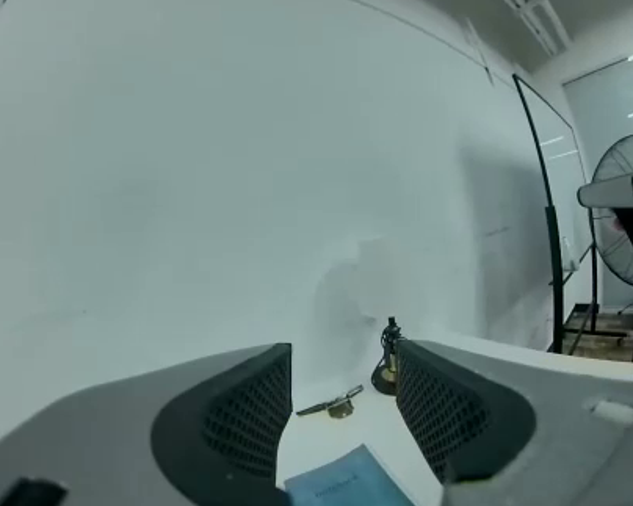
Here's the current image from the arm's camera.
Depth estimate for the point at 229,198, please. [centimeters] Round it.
53 cm
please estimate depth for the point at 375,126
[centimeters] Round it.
69 cm
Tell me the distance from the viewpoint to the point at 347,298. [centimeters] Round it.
64 cm
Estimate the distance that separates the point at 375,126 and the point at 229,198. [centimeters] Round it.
51 cm
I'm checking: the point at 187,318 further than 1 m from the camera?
No
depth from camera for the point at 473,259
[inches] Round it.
34 in
